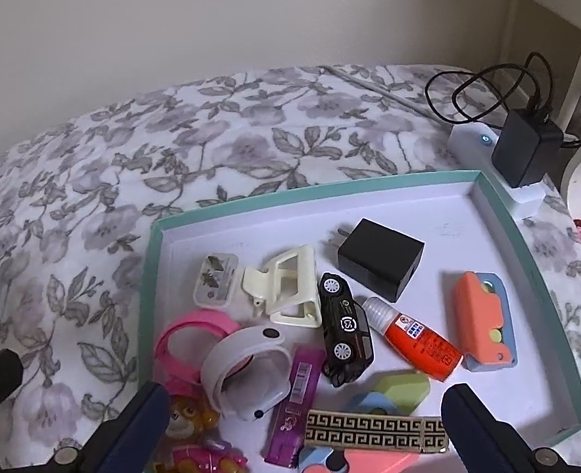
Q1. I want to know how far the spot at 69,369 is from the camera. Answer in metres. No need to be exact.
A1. 0.23m

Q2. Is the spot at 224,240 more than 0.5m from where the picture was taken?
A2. No

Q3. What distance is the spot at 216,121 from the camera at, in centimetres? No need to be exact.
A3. 40cm

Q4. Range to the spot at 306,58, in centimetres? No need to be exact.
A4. 48cm

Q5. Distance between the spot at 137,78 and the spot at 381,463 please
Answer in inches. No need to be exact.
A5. 24in

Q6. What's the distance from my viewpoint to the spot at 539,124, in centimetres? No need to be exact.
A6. 21cm

